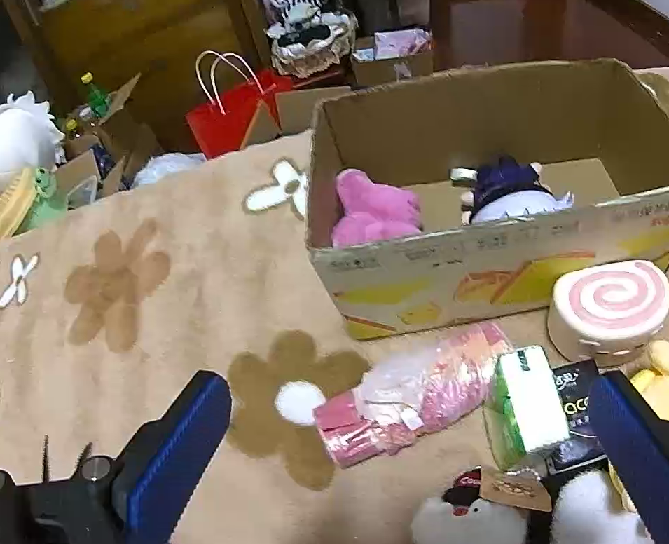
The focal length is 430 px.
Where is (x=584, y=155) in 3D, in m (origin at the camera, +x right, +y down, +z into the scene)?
(0.223, -0.105, 0.332)

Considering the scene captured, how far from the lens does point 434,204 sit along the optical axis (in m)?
0.35

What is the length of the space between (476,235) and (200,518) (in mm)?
259

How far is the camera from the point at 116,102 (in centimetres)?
93.7

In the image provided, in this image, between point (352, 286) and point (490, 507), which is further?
point (352, 286)

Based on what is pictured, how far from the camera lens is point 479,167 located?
0.35 metres

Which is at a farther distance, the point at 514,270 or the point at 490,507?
the point at 514,270

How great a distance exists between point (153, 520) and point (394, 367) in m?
0.21

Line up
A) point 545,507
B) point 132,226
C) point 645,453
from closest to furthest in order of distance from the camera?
point 645,453, point 545,507, point 132,226

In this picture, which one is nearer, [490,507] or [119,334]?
[490,507]

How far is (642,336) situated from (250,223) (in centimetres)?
33.6

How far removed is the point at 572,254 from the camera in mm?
226

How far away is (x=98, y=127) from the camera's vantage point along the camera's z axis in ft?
3.00

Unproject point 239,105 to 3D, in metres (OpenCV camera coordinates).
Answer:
(-0.203, -0.334, 0.828)

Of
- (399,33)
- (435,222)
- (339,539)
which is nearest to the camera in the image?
(339,539)

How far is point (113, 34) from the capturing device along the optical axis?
3.659 feet

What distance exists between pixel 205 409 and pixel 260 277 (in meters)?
0.27

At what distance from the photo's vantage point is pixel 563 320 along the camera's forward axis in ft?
0.75

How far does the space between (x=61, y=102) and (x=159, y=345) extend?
131.3cm

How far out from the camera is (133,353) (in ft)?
1.14

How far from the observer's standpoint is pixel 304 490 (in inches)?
10.06

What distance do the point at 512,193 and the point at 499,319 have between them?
0.09 meters

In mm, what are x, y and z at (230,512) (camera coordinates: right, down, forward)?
(-76, 162, 256)
